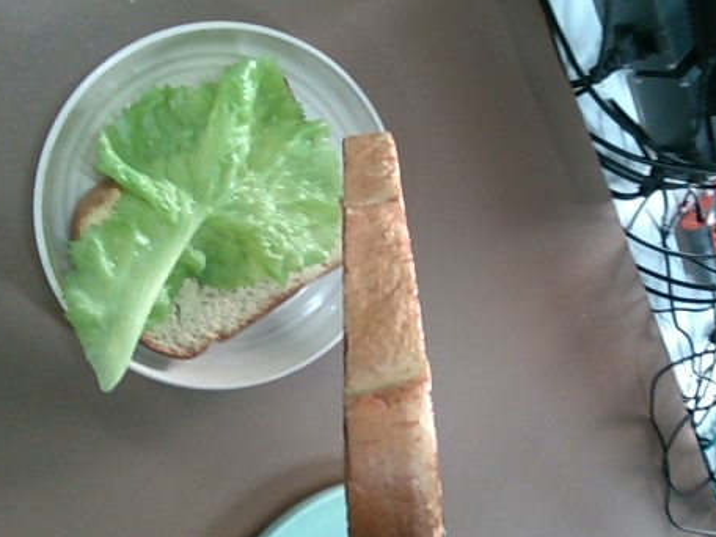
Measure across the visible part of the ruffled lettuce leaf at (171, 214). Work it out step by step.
True size ~ 14.6 cm
Edge pixels: (65, 280), (322, 122)
Size in pixels = sqrt((322 - 65)**2 + (280 - 122)**2) = 302 px
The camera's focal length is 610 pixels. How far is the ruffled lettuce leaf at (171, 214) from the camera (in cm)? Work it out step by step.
Distance = focal length * true size / size in pixels = 610 * 14.6 / 302 = 29.5 cm
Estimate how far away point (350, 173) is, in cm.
17.0
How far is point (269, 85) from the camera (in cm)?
30.3
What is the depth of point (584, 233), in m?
0.560
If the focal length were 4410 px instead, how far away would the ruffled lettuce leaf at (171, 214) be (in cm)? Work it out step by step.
Distance = focal length * true size / size in pixels = 4410 * 14.6 / 302 = 213.2 cm
